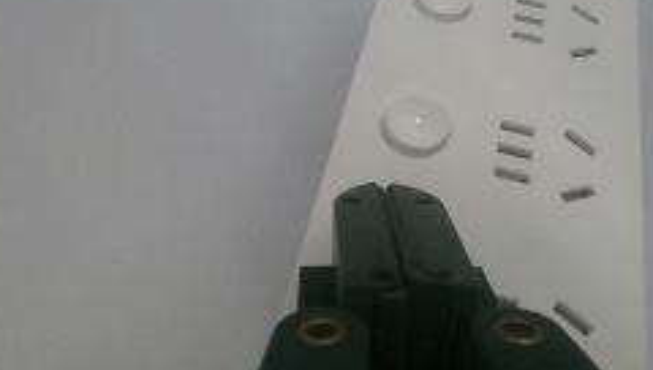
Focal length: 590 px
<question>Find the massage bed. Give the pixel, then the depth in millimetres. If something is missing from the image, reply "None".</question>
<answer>None</answer>
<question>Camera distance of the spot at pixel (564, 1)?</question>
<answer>157 millimeters.</answer>
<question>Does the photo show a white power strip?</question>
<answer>Yes.</answer>
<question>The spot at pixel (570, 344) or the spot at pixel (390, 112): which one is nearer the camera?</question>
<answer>The spot at pixel (570, 344).</answer>
